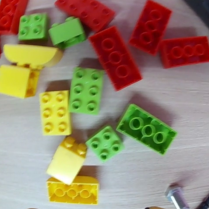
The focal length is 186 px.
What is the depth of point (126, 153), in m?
0.220
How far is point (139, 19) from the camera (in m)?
0.168
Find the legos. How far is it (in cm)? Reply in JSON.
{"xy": [86, 92], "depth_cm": 19.0}
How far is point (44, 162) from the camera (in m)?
0.231
